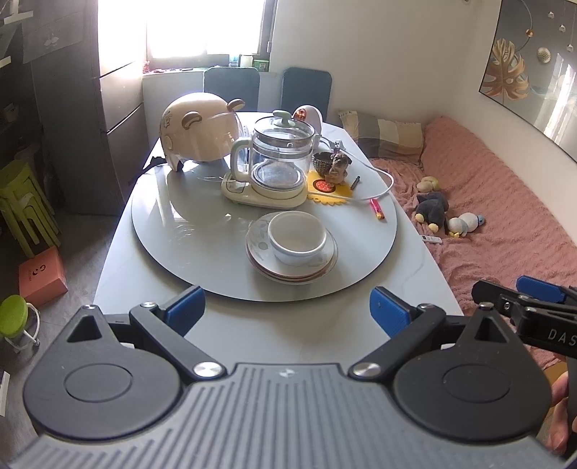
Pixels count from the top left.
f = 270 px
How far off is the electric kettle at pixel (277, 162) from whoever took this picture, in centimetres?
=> Its depth is about 62.5 centimetres.
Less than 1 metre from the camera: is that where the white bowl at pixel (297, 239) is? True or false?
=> true
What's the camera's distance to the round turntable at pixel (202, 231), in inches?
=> That's 24.8 inches.
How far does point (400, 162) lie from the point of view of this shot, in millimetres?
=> 1890 millimetres or so.
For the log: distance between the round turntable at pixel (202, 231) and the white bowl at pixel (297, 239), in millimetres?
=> Roughly 231 millimetres.
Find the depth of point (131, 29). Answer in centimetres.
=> It's 113.2 centimetres away.
